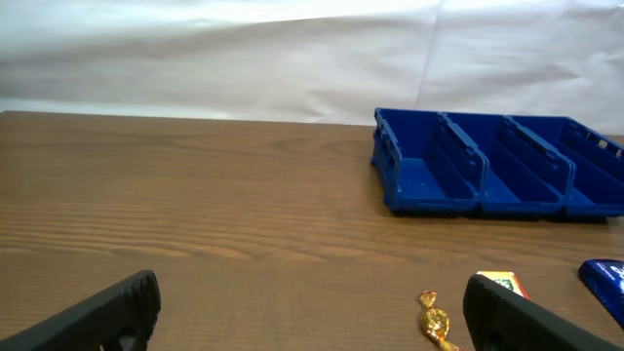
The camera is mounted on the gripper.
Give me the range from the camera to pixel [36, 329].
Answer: 6.6 centimetres
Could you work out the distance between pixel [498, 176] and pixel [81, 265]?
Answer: 53.0 centimetres
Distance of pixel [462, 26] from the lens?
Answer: 51.1 centimetres
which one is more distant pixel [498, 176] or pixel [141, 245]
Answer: pixel [498, 176]
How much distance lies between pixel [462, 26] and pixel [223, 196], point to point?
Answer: 46.3 centimetres
